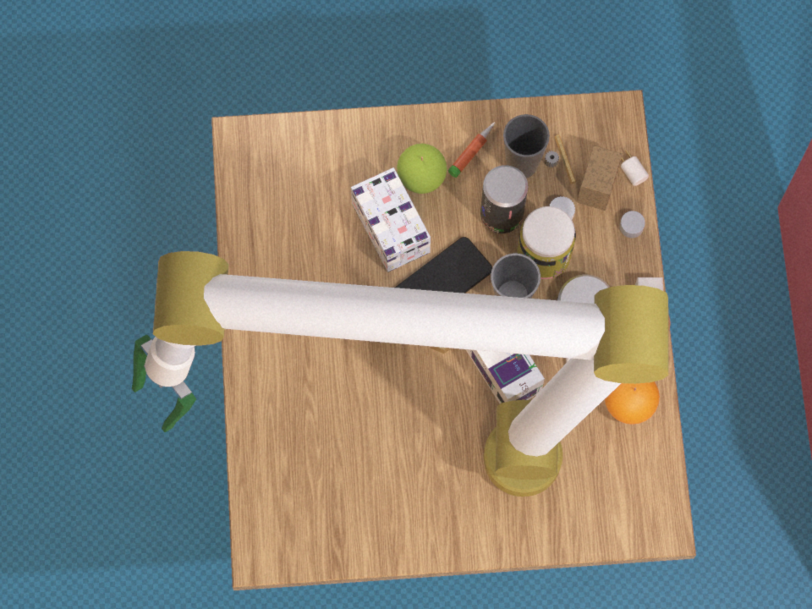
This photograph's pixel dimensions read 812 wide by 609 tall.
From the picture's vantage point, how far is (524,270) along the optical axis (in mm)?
3011

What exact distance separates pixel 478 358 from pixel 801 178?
86.3 cm

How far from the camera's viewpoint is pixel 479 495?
295.7cm

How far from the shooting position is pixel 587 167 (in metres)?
3.041

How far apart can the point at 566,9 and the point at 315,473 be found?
4.225 ft

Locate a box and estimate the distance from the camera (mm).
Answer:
(599, 178), 3035 mm

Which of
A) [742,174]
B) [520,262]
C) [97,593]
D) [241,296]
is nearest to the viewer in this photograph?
[241,296]

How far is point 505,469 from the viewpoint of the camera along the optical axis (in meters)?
2.839

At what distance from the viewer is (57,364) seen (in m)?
3.648

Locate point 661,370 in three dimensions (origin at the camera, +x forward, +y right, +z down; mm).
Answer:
(2341, 296, 76)

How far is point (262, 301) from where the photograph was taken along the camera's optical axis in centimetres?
244.7

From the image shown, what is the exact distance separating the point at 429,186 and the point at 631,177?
31.1cm

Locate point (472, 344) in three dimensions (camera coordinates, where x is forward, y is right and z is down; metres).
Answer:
(2.399, 0.079, 0.048)

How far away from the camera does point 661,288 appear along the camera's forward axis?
9.896 feet

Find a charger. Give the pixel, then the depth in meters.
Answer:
(633, 170), 3.092 meters

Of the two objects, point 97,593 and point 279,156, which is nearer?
point 279,156

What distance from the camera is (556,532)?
9.647ft

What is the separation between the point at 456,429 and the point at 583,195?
406mm

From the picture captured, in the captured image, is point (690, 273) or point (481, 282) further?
point (690, 273)
